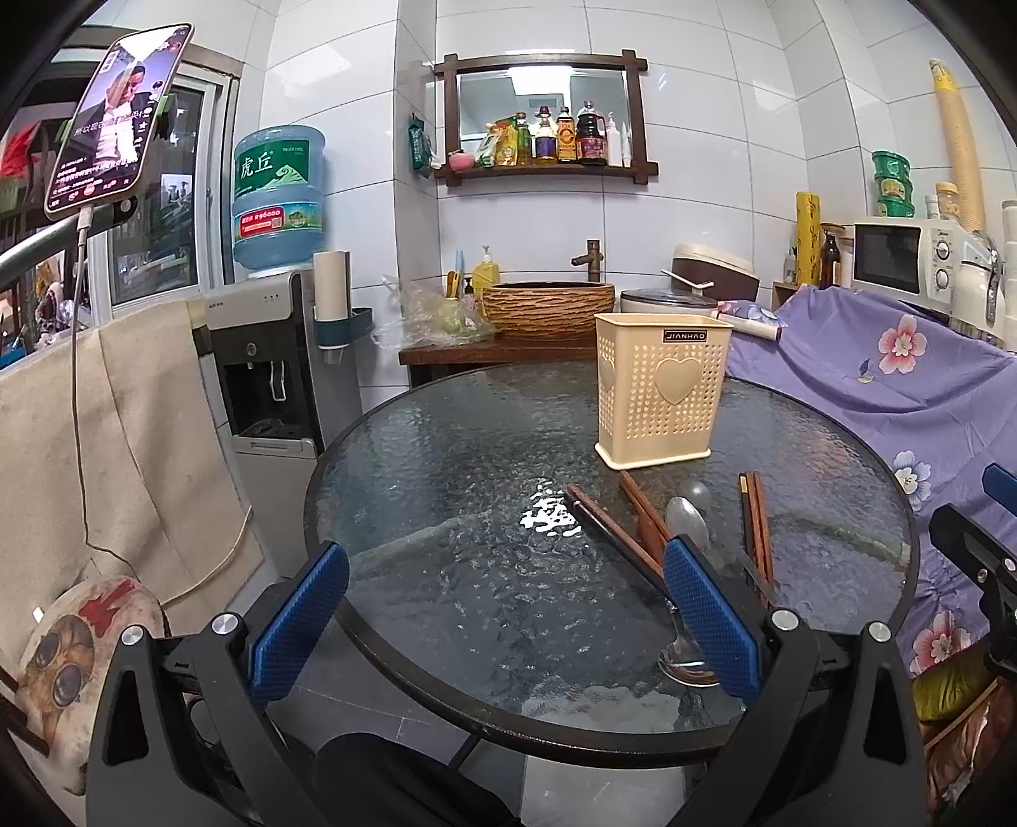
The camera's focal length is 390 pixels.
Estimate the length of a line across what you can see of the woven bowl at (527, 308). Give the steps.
Actual size: about 35.3 cm
Opposite edges: (484, 310), (611, 310)
Size in pixels = 611 - 484 = 127 px
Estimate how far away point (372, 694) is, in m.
0.79
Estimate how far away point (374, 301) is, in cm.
101.2
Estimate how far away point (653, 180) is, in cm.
112.7
